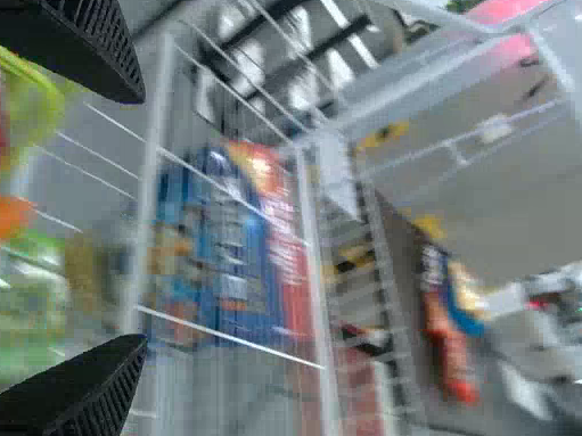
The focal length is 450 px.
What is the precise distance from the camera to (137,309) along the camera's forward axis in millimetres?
332

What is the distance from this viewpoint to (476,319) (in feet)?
5.290

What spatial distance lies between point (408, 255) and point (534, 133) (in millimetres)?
745

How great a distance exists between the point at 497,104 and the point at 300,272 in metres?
1.722

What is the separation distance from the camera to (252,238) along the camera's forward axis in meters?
0.549

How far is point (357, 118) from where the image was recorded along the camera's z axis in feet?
2.098

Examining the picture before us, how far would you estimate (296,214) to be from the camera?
1.999 ft

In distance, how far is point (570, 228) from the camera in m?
1.875

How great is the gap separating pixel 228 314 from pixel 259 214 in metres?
0.133

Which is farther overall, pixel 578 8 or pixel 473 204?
pixel 473 204

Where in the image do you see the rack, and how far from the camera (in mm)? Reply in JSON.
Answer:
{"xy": [310, 232], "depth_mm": 595}

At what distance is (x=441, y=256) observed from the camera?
162.8cm

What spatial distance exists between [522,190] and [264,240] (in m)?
1.475

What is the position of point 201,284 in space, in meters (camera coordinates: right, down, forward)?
(-0.100, 0.074, 0.512)

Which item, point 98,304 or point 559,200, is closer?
point 98,304

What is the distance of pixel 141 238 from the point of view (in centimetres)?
36.1

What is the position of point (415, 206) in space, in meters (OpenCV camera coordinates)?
(0.559, -0.051, 1.985)

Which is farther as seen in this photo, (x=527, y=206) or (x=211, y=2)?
(x=527, y=206)
